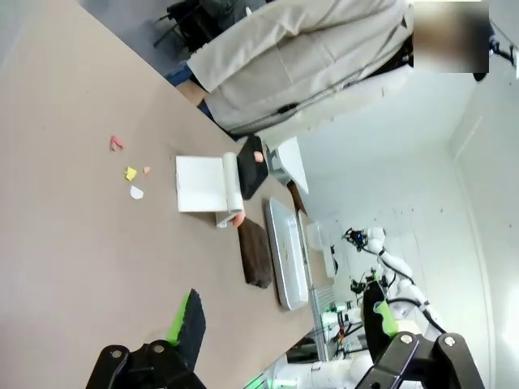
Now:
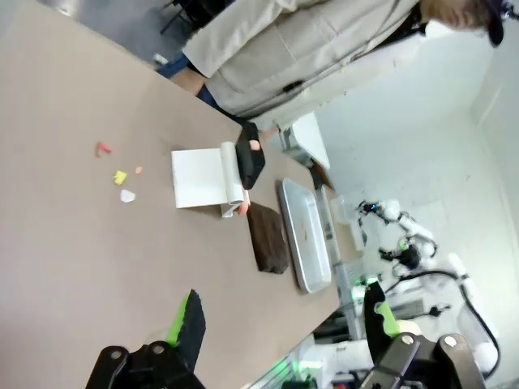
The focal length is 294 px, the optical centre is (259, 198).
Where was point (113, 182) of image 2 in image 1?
[124, 177]
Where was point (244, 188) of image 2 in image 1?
[243, 198]
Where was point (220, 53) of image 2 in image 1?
[223, 68]
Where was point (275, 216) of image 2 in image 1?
[262, 232]
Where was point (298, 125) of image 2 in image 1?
[282, 149]
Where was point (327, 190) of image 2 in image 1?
[302, 216]
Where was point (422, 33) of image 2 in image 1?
[411, 66]
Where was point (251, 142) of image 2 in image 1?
[256, 153]
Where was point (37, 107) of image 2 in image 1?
[58, 90]
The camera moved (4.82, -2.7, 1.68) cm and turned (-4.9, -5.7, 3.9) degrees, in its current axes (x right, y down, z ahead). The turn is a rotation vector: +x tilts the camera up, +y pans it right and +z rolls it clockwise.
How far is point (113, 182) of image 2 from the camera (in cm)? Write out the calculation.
In image 1: (124, 177)
Lens distortion: too large to triangulate
Estimated depth ≈ 36.3 cm
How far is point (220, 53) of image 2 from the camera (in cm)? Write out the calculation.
In image 1: (223, 68)
Lens distortion: too large to triangulate
Estimated depth ≈ 65.2 cm
